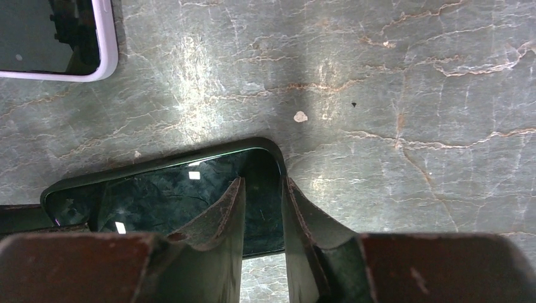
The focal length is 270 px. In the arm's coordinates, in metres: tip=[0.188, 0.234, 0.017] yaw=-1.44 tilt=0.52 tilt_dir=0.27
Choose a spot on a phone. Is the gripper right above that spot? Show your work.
Phone: pixel (58, 41)
Going straight down, the gripper lands at: (264, 177)
Error right in the image ≈ -0.096 m
Error up in the image ≈ 0.074 m
Image right, in the arm's axes = (cos(yaw), sin(yaw)) = (cos(-1.44), sin(-1.44)) = (0.130, -0.991)
Image up, in the arm's axes = (-sin(yaw), cos(yaw)) = (0.991, 0.130)
Move = error right × image right + error up × image up = -0.096 × (0.130, -0.991) + 0.074 × (0.991, 0.130) = (0.061, 0.105) m
Goal = tip + move = (0.188, 0.234) + (0.061, 0.105) = (0.249, 0.339) m
Length of the move = √(0.061² + 0.105²) = 0.121 m
Lined up (within 0.02 m)? 0.121 ≥ 0.02, so no
